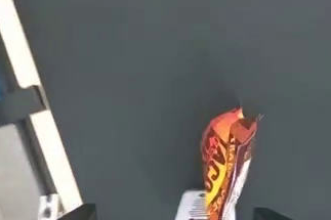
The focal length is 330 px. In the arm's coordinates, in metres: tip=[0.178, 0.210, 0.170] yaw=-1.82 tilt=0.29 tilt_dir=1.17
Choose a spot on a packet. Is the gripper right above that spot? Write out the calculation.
Packet: at (227, 174)
Going straight down, the gripper lands at: (212, 134)
Offset right in the image ≈ 0.013 m
Offset up in the image ≈ -0.013 m
Image right, in the arm's axes = (cos(yaw), sin(yaw)) = (cos(-1.82), sin(-1.82)) = (-0.247, -0.969)
Image up, in the arm's axes = (-sin(yaw), cos(yaw)) = (0.969, -0.247)
Move = offset right × image right + offset up × image up = 0.013 × (-0.247, -0.969) + (-0.013) × (0.969, -0.247) = (-0.016, -0.009) m
Target = tip + move = (0.178, 0.210) + (-0.016, -0.009) = (0.162, 0.201) m
Distance to move = √((-0.016)² + (-0.009)²) = 0.018 m
Lined up (within 0.02 m)? 0.018 < 0.02, so yes
